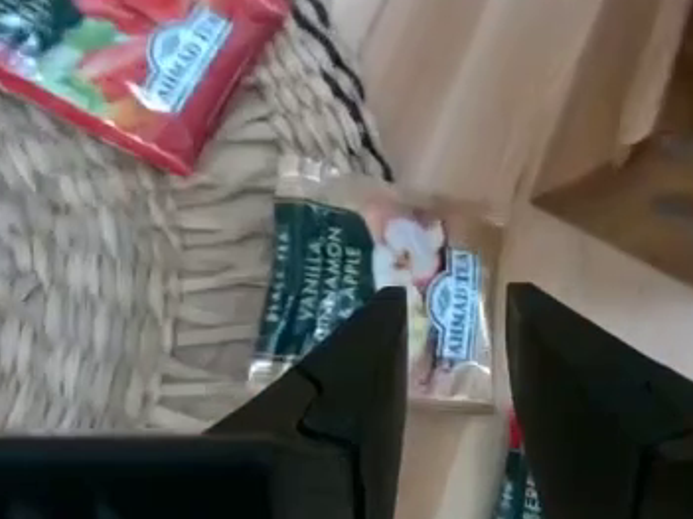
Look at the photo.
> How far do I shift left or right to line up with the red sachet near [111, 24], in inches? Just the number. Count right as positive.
-3.6
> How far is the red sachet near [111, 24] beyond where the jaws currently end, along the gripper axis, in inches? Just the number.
3.4
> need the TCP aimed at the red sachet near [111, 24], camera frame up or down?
up
